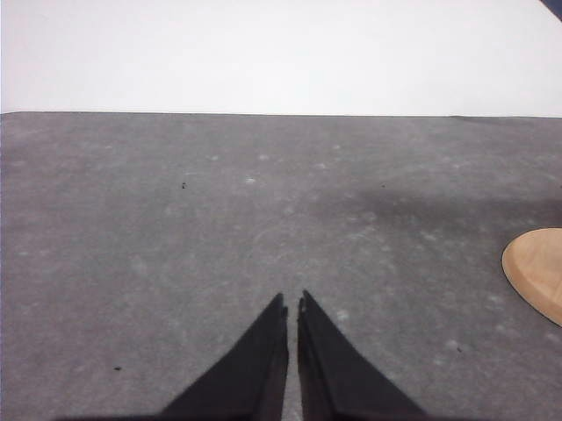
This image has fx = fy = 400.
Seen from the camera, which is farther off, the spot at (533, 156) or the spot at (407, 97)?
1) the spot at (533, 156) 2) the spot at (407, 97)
2

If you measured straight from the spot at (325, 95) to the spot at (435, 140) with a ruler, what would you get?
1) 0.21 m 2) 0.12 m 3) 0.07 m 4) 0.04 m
1

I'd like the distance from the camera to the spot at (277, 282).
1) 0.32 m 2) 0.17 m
1

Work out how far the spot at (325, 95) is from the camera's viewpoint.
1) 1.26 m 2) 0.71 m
2

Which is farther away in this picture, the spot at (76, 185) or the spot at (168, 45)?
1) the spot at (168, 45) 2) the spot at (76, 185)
1

